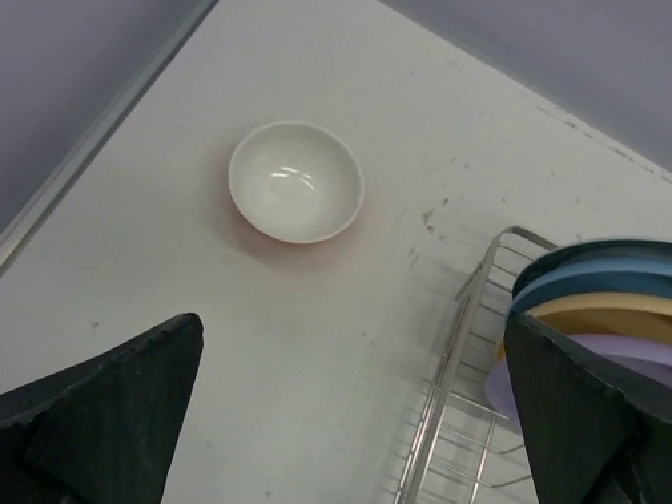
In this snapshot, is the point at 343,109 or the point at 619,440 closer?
the point at 619,440

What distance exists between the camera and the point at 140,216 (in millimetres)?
464

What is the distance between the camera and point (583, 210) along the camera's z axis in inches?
22.63

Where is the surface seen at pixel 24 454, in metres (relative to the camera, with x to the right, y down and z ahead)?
(-0.044, 0.029, 0.076)

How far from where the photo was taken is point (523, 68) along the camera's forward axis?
638 mm

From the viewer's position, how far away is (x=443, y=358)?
1.559 feet

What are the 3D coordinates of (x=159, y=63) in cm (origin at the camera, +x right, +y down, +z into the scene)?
(-17.3, -18.5, 52.7)

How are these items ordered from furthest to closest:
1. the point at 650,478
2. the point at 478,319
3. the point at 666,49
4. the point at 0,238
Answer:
the point at 666,49, the point at 478,319, the point at 0,238, the point at 650,478

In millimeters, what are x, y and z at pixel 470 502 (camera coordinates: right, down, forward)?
(117, 217, 435)

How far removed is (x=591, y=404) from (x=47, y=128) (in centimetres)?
49.7

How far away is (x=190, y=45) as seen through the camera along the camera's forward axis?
0.536 metres

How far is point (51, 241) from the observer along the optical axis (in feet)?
1.449

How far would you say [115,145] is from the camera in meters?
0.481

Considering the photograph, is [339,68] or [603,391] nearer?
[603,391]

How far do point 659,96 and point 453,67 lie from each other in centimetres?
25.1

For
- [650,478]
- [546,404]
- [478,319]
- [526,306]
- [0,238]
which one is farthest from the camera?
[478,319]

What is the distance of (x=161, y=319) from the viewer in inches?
17.23

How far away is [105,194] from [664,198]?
0.624 meters

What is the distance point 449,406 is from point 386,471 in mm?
81

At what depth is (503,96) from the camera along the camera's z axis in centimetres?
60.6

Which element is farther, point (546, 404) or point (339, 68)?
point (339, 68)

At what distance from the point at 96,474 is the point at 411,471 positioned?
388mm

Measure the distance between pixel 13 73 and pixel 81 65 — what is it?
0.078 m
